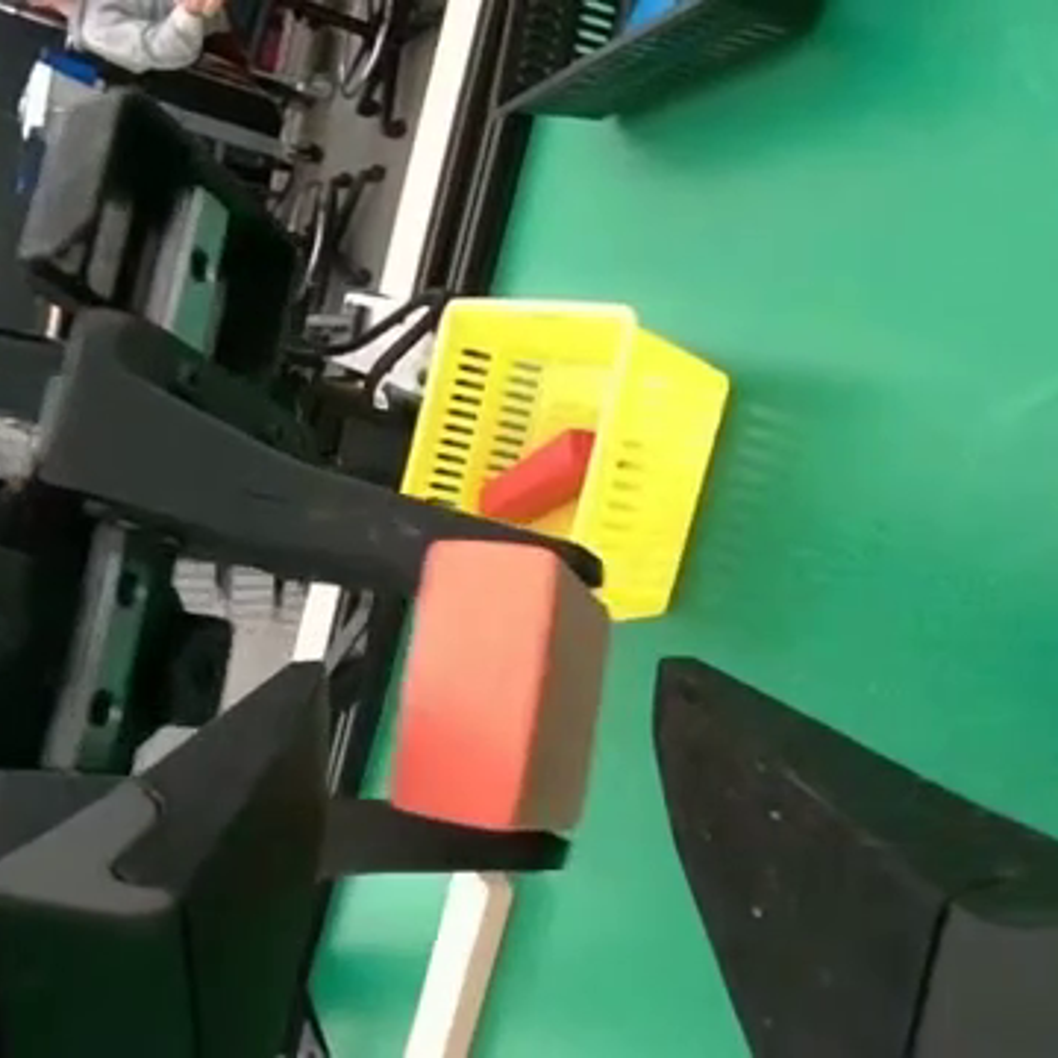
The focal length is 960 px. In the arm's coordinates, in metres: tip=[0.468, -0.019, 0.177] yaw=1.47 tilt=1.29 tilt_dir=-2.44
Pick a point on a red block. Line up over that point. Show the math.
Red block: pixel (530, 489)
Spot straight below the gripper: (488, 697)
Offset right in the image ~ -0.228 m, after correcting for the viewing angle (in raw pixels, the point is right of the landing spot)
Offset up in the image ~ 0.146 m
Image right, in the arm's axes = (cos(yaw), sin(yaw)) = (cos(1.47), sin(1.47)) = (0.101, 0.995)
Image up, in the arm's axes = (-sin(yaw), cos(yaw)) = (-0.995, 0.101)
Move = offset right * image right + offset up * image up = -0.228 * (0.101, 0.995) + 0.146 * (-0.995, 0.101) = (-0.168, -0.212) m
New position = tip + move = (0.468, -0.019) + (-0.168, -0.212) = (0.300, -0.231) m
Distance to move = sqrt((-0.168)**2 + (-0.212)**2) = 0.270 m
Lined up to begin with (within 0.02 m)? 0.270 >= 0.02, so no
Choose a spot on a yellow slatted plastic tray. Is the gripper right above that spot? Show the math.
Yellow slatted plastic tray: pixel (642, 380)
Spot straight below the gripper: (488, 697)
Offset right in the image ~ -0.126 m, after correcting for the viewing angle (in raw pixels, the point is right of the landing spot)
Offset up in the image ~ 0.140 m
Image right, in the arm's axes = (cos(yaw), sin(yaw)) = (cos(1.47), sin(1.47)) = (0.101, 0.995)
Image up, in the arm's axes = (-sin(yaw), cos(yaw)) = (-0.995, 0.101)
Move = offset right * image right + offset up * image up = -0.126 * (0.101, 0.995) + 0.140 * (-0.995, 0.101) = (-0.152, -0.111) m
New position = tip + move = (0.468, -0.019) + (-0.152, -0.111) = (0.316, -0.130) m
Distance to move = sqrt((-0.152)**2 + (-0.111)**2) = 0.188 m
Lined up (within 0.02 m)? 0.188 >= 0.02, so no
